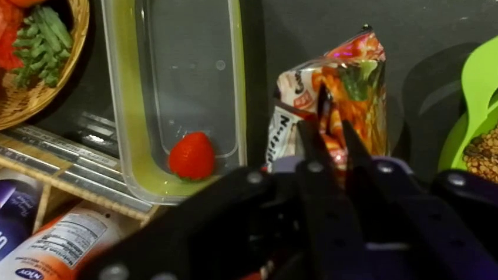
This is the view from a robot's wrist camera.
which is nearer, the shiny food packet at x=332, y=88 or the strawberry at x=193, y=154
the shiny food packet
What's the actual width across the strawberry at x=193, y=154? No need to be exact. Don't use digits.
four centimetres
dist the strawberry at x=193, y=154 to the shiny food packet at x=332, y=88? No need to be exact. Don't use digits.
twenty-six centimetres
